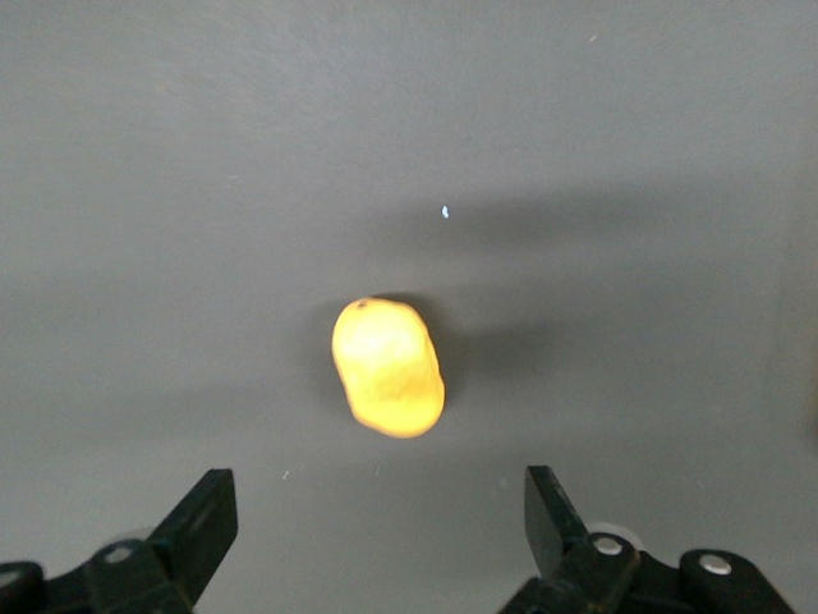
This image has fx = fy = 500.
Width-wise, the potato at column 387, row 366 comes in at 57 mm.
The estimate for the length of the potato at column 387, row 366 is 89 mm.
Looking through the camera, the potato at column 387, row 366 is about 271 mm away.
